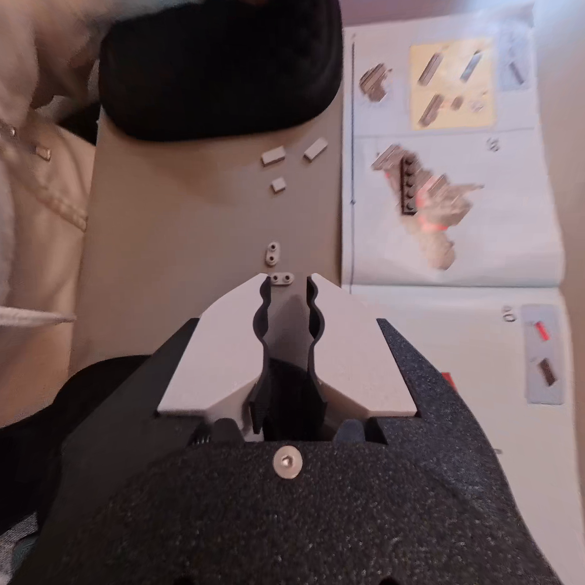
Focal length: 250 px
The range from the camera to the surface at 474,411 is 14.2 cm.
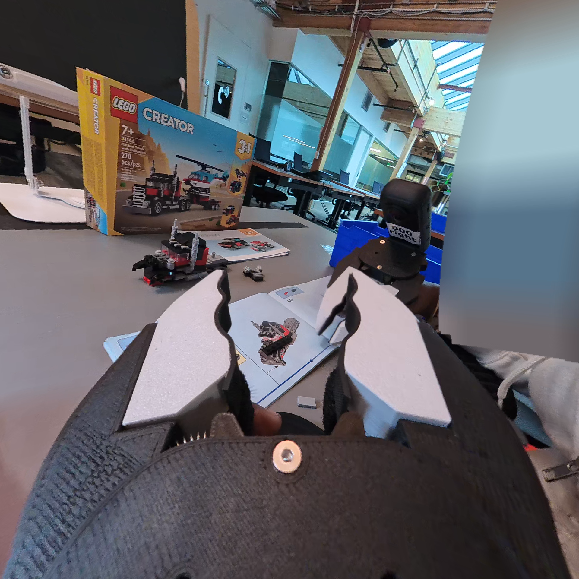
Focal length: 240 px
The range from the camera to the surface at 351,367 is 7.2 cm.
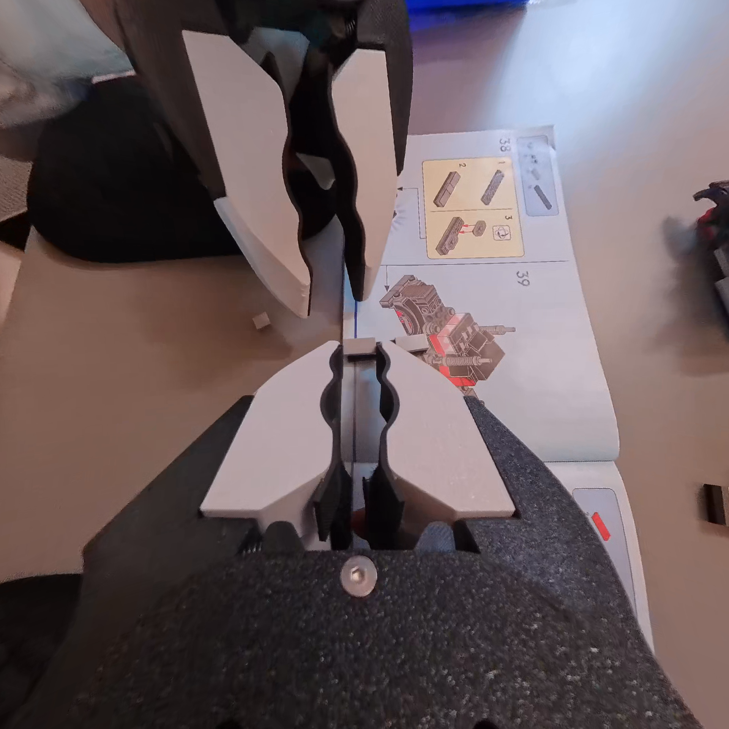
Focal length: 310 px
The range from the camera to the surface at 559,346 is 15.5 cm.
